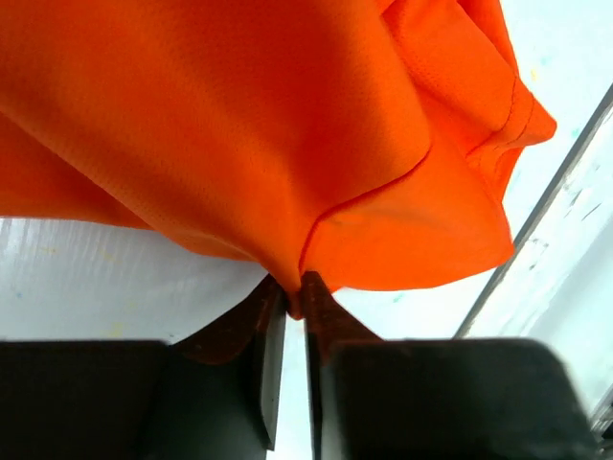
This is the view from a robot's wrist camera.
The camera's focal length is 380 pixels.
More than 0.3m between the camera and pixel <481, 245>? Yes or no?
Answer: No.
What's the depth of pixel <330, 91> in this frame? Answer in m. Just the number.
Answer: 0.11
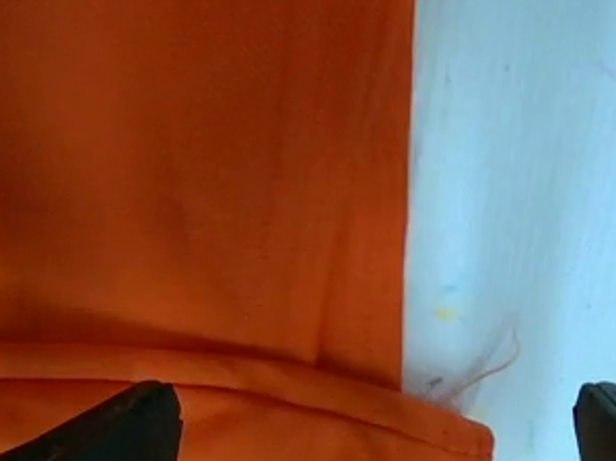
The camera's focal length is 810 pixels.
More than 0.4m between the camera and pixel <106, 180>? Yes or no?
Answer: No.
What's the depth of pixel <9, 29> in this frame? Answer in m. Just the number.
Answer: 0.15
